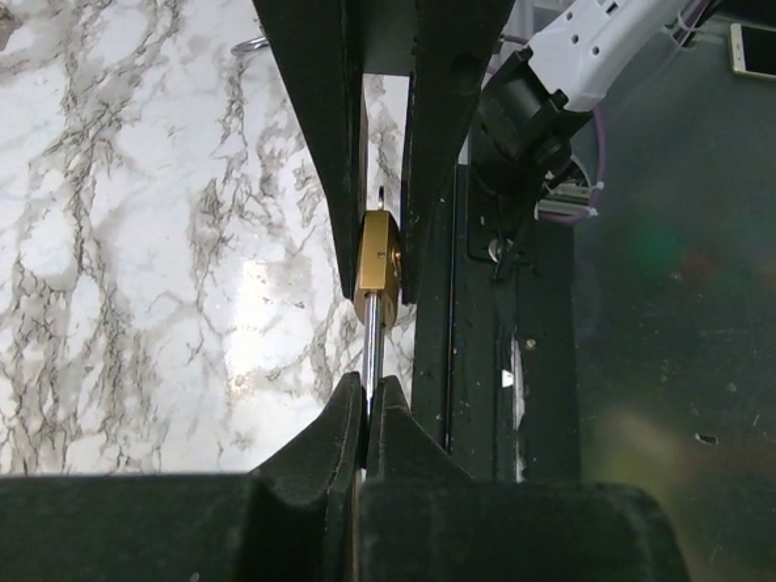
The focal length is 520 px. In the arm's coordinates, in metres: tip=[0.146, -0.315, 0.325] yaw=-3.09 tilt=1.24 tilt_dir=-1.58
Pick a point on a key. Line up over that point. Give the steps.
Key: at (367, 346)
Spot straight below the gripper: (372, 385)
Error right in the image ≈ -0.003 m
Error up in the image ≈ 0.008 m
Image right, in the arm's axes = (cos(yaw), sin(yaw)) = (cos(-3.09), sin(-3.09)) = (-0.999, -0.052)
Image up, in the arm's axes = (-sin(yaw), cos(yaw)) = (0.052, -0.999)
Move = error right × image right + error up × image up = -0.003 × (-0.999, -0.052) + 0.008 × (0.052, -0.999) = (0.003, -0.008) m
New position = tip + move = (0.146, -0.315) + (0.003, -0.008) = (0.149, -0.323) m
Distance to move = √(0.003² + (-0.008)²) = 0.009 m
Already lined up (within 0.02 m)? 0.009 < 0.02, so yes
